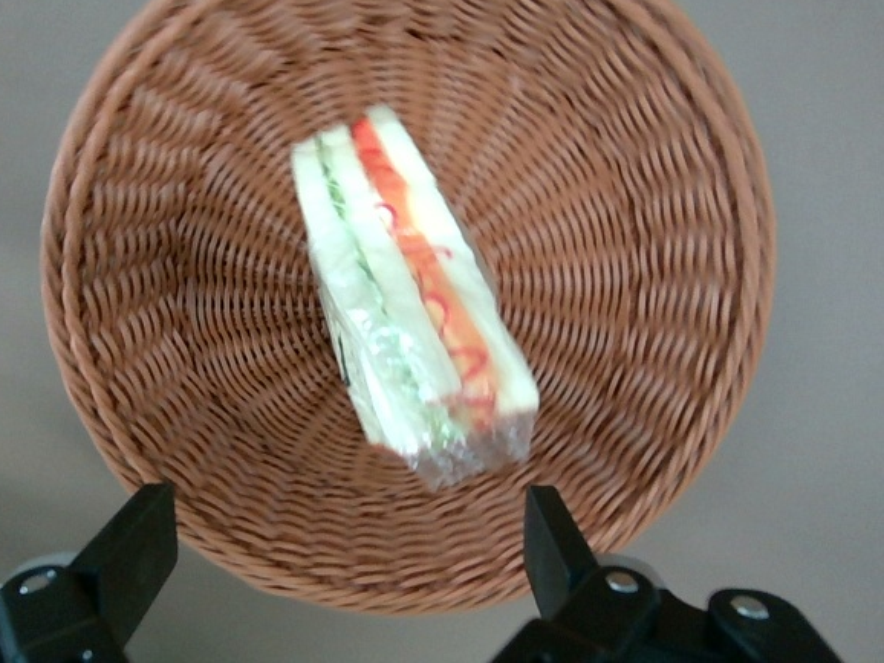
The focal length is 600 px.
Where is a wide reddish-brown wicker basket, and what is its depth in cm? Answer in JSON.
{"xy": [181, 237], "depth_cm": 27.4}
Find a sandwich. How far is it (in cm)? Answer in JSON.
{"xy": [410, 304], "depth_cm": 18.4}
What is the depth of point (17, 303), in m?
0.292
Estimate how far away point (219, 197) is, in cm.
27.0
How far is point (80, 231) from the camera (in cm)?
23.1
